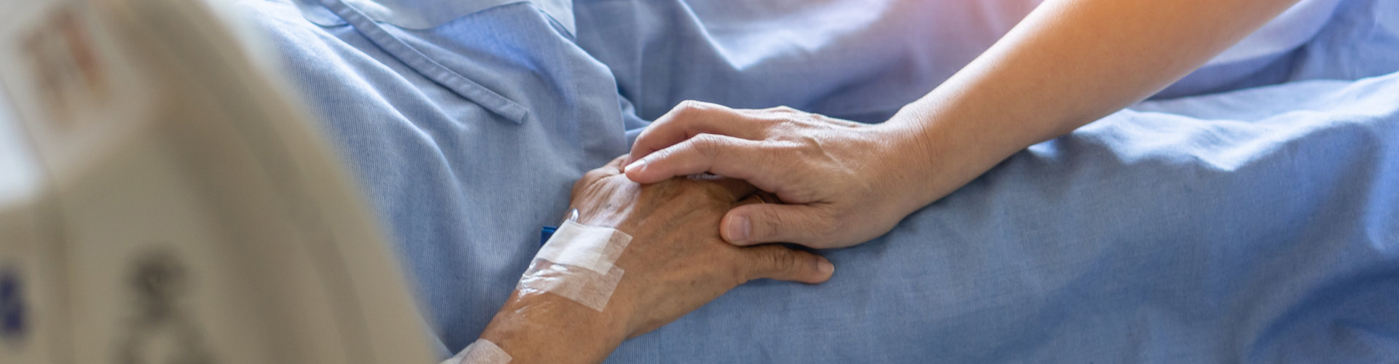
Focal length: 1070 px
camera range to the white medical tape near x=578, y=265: 54.1cm.
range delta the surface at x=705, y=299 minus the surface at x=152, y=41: 31.7cm.
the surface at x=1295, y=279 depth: 58.7cm.
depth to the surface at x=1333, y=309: 59.7cm.
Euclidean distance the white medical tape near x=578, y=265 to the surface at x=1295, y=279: 39.0cm.
